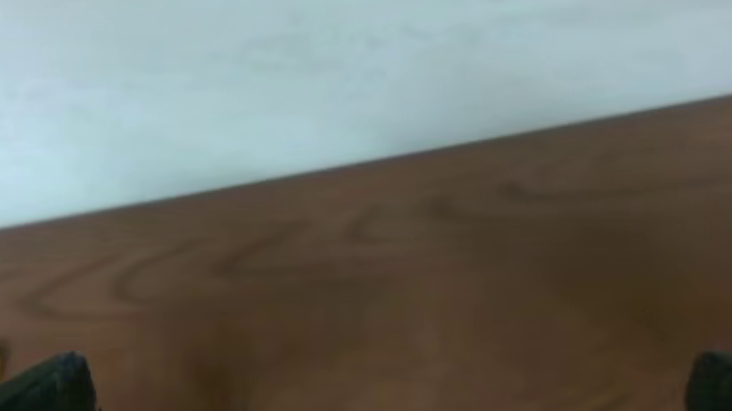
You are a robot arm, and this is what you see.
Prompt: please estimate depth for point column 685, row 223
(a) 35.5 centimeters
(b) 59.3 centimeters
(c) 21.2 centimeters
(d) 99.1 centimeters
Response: (b)

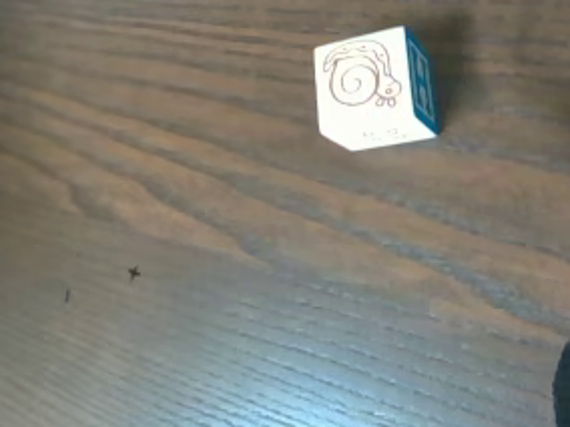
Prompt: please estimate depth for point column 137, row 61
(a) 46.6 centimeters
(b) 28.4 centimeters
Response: (b)

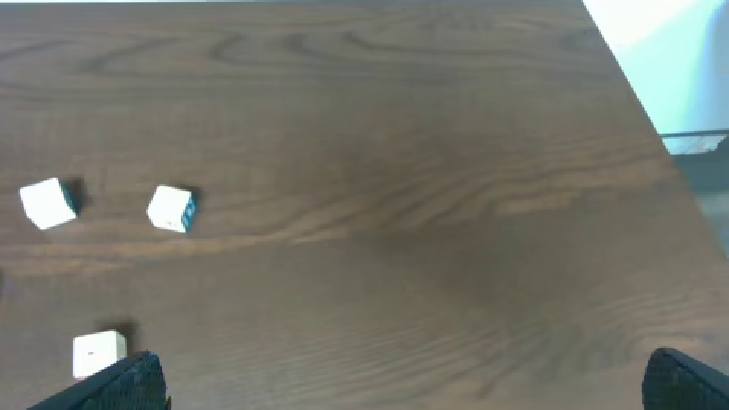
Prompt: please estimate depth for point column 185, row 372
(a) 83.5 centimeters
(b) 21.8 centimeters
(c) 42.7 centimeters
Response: (c)

